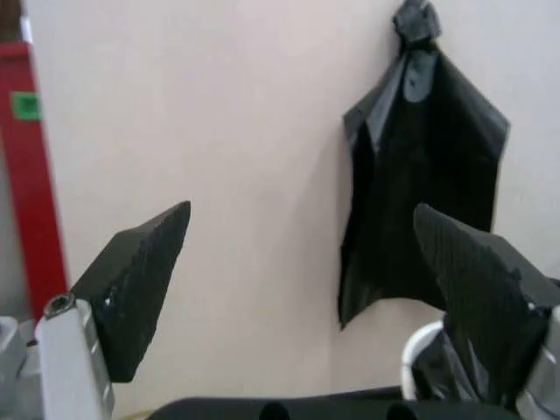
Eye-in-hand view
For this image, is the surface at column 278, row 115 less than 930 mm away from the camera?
Yes.
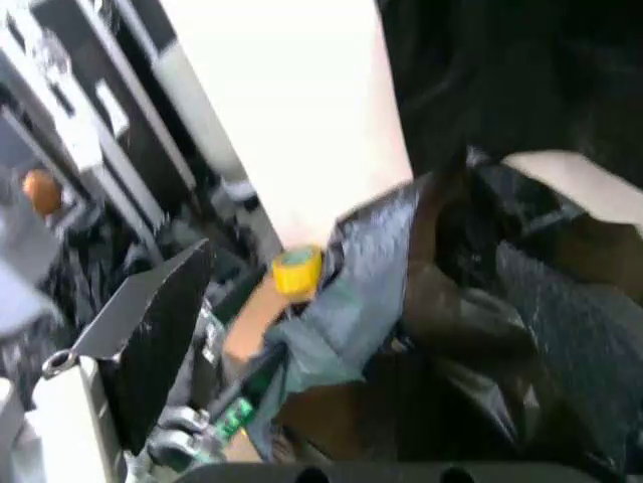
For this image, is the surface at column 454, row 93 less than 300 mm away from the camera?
No.
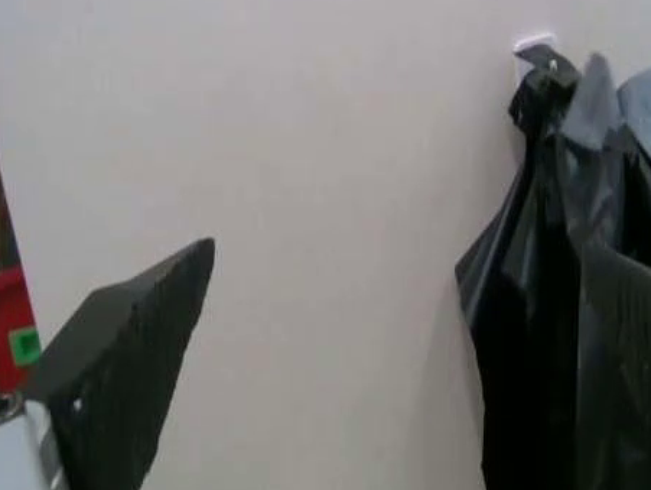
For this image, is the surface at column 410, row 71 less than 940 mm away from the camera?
Yes.
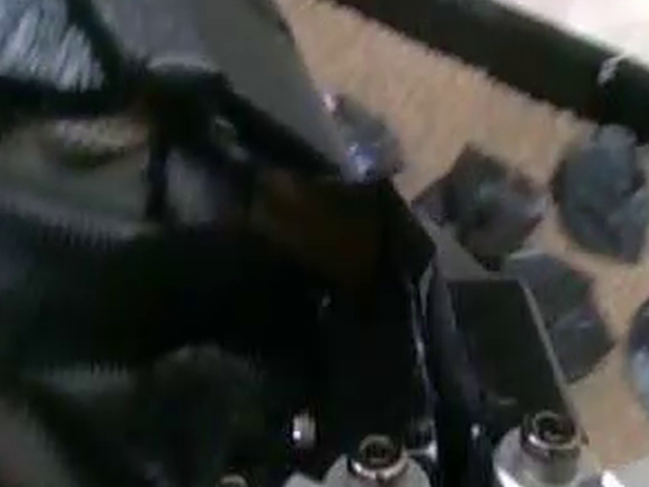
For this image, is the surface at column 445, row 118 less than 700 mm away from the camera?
Yes.
